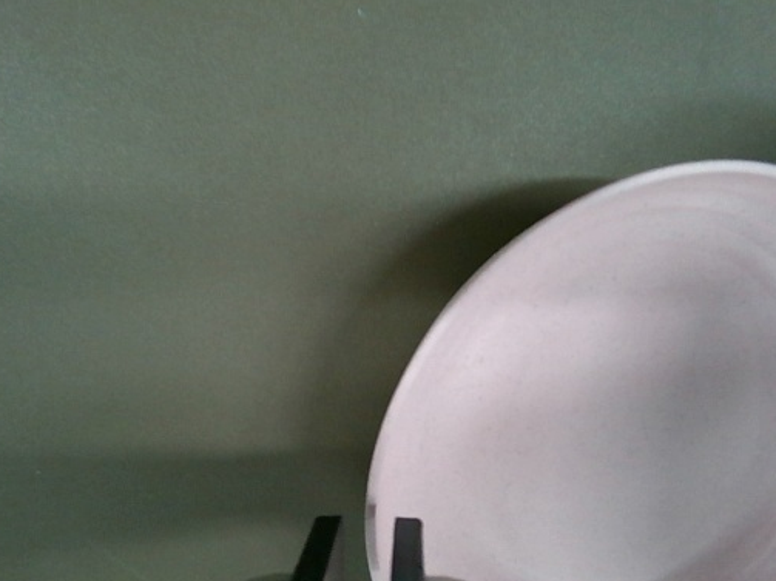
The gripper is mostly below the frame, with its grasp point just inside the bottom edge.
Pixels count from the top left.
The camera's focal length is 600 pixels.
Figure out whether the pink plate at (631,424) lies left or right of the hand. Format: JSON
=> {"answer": "right"}
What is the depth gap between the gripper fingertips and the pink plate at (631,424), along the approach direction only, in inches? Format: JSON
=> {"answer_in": 1.7}
